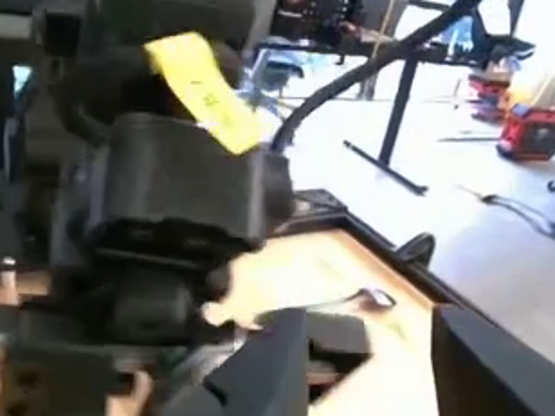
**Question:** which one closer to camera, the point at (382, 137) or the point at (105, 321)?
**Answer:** the point at (105, 321)

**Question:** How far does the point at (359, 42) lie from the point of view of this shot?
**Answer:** 8.4 feet

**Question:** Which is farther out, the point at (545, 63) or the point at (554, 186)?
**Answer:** the point at (545, 63)

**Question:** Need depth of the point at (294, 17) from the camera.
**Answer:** 7.6 feet

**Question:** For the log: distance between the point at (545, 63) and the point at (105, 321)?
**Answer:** 19.5 feet

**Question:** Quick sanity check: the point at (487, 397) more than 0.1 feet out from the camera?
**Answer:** yes

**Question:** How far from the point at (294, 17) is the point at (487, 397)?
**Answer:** 7.8 feet

